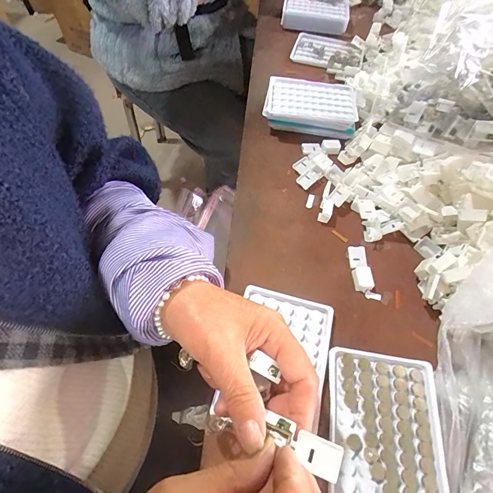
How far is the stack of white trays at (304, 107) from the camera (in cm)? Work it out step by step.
Edges: (264, 103), (358, 116)
Actual span: about 14.7 cm
Span in pixels = sqrt((358 - 264)^2 + (116 - 103)^2) = 95 px
Focal length: about 320 px
Depth = focal length * actual span / span in pixels = 320 * 14.7 / 95 = 49.5 cm
